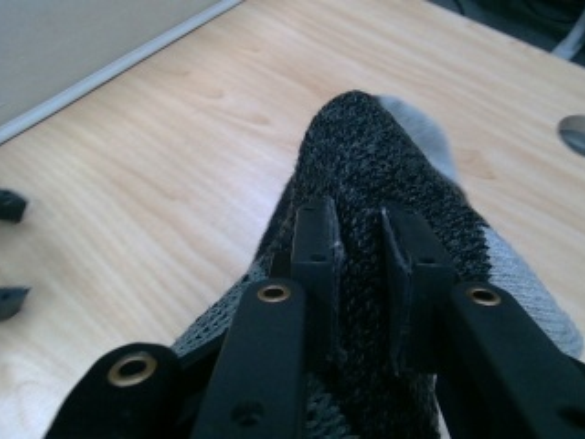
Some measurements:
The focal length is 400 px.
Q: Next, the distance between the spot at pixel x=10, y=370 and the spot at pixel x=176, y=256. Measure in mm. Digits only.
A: 101
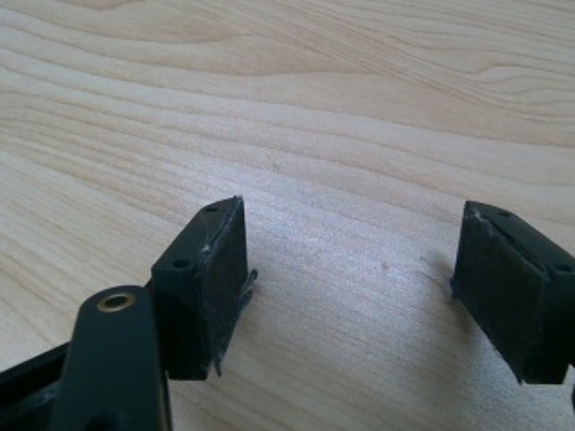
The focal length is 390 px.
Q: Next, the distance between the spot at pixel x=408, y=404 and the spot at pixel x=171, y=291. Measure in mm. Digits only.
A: 64
